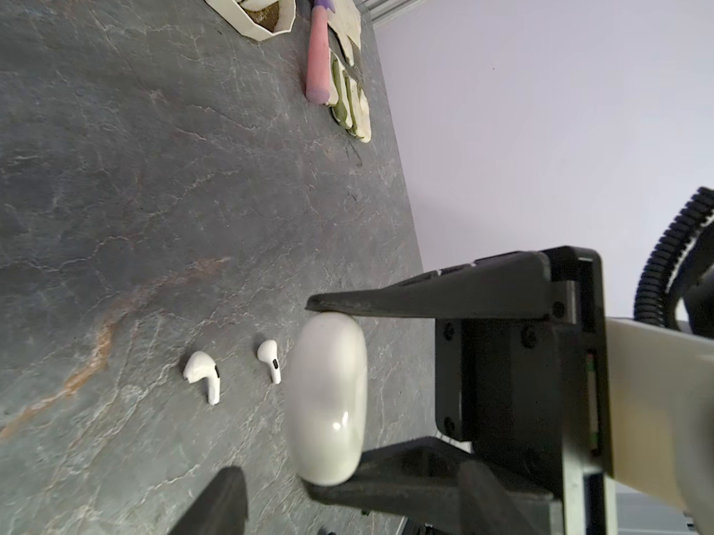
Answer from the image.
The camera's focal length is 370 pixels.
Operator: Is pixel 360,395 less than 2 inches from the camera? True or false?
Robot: false
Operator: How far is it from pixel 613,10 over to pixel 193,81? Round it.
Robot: 28 inches
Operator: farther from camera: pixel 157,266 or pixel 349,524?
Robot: pixel 349,524
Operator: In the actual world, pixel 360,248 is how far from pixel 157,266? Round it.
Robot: 11 inches
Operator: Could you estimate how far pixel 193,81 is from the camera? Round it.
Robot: 10 inches
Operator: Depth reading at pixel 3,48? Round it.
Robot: 6 inches
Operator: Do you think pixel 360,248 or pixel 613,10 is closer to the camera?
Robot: pixel 360,248
